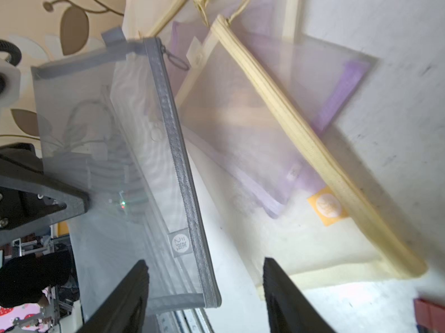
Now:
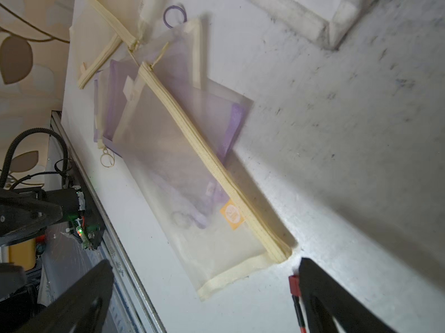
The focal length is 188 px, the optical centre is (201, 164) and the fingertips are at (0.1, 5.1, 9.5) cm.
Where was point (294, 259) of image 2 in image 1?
[425, 278]
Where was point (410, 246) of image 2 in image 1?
out of view
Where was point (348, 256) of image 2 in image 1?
out of view
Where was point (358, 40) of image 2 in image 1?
out of view
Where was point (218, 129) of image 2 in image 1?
[316, 95]
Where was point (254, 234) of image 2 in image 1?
[363, 234]
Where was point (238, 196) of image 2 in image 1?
[342, 181]
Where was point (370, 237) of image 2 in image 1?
out of view
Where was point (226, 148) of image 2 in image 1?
[327, 120]
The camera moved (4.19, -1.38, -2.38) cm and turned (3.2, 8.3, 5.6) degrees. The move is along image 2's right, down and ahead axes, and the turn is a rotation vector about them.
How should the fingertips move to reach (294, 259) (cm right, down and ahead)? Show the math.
In image 1: (425, 278)
Lens distortion: small
Without the rotation = (425, 278) rotated by (-3.2, -8.3, -5.6) degrees = (382, 256)
Disparity in x = 382 - 294 = 88 px
Pixels from centre = 382 - 201 = 181 px
Depth = (focal length × move right - pixels from centre × move ahead) / disparity = (188 × 4.19 - 181 × (-2.38)) / 88 = (787.72 - (-430.78)) / 88 = 1218.5 / 88 = 13.8 cm
Right of the camera ≈ 6.8 cm
Down from the camera ≈ 6.6 cm
From the fingertips = (right, down, depth) - fingertips = (6.8, 6.6, 13.8) - (0.1, 5.1, 9.5) = (6.7, 1.5, 4.3) cm
Between the fingers? no
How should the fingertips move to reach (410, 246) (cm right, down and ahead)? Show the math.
In image 1: out of view, so can't triangulate
Estimated depth ≈ 10.3 cm
Right of the camera ≈ 11.5 cm
Down from the camera ≈ 4.2 cm
From the fingertips = (right, down, depth) - fingertips = (11.5, 4.2, 10.3) - (0.1, 5.1, 9.5) = (11.4, -0.9, 0.8) cm
Between the fingers? no
